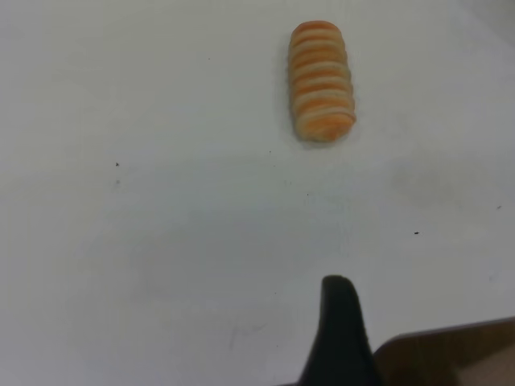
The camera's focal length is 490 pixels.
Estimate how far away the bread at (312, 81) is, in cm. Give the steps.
Physical span ≈ 6.2 cm
Endpoints: (290, 84), (350, 78)
Span in pixels = √((350 - 290)² + (84 - 78)²) = 60 px
Distance = focal length × physical span / span in pixels = 490 × 6.2 / 60 = 50.6 cm
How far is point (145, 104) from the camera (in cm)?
53.2
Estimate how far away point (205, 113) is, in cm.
52.6
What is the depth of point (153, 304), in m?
0.43
